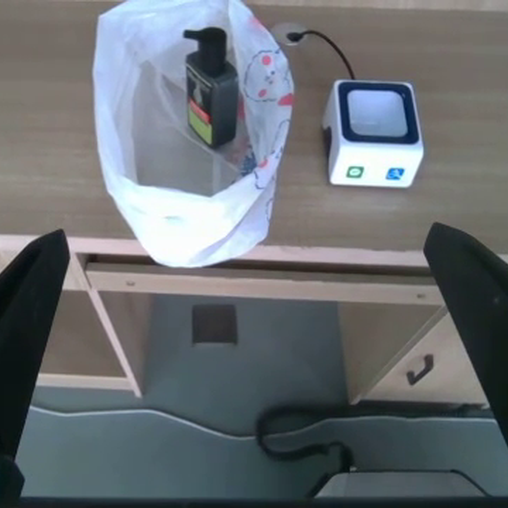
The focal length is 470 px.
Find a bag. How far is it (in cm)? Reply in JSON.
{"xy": [203, 220], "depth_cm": 43.2}
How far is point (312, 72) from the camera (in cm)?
67.3
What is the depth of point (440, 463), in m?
1.063
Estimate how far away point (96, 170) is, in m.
0.567
